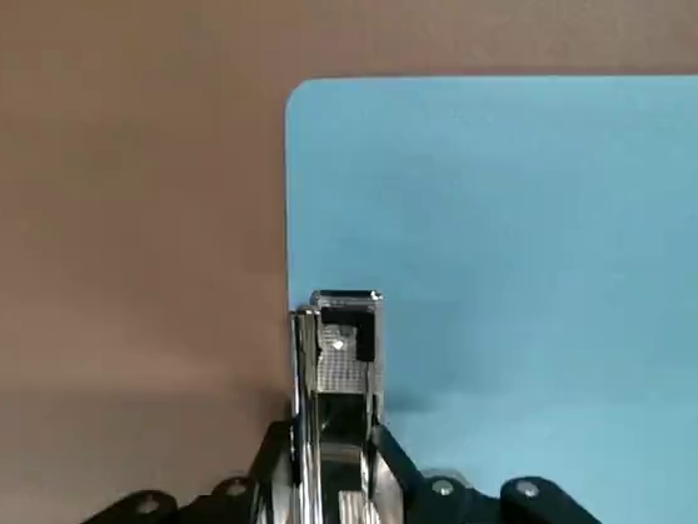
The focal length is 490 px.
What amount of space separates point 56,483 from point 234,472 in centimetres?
6.1

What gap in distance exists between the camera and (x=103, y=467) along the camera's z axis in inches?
6.33

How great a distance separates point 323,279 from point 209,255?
36 millimetres

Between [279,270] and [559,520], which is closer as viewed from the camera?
[559,520]

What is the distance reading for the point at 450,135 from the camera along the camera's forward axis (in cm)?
14.0

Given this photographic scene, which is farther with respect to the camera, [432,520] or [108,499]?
[108,499]

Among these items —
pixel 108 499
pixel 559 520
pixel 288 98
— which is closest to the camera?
pixel 559 520

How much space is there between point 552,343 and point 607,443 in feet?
0.124

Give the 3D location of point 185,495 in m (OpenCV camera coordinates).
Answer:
(-0.054, 0.078, 0.160)

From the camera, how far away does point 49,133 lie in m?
0.148

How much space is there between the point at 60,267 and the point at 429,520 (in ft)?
0.432

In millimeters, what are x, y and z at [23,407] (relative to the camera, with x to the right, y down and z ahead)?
(-107, 48, 160)

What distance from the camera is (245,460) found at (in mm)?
158

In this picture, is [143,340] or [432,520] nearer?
[432,520]

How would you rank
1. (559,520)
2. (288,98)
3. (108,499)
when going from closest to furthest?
(559,520)
(288,98)
(108,499)

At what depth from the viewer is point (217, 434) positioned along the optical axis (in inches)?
6.17

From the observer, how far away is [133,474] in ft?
0.527

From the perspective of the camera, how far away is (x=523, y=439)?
0.493 ft

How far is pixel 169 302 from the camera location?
15.2 cm

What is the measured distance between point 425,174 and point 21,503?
17.3 centimetres

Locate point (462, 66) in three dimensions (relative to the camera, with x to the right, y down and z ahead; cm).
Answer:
(3.2, -5.5, 13.7)

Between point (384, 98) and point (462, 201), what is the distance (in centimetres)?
3.8

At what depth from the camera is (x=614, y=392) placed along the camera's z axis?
14.6 centimetres
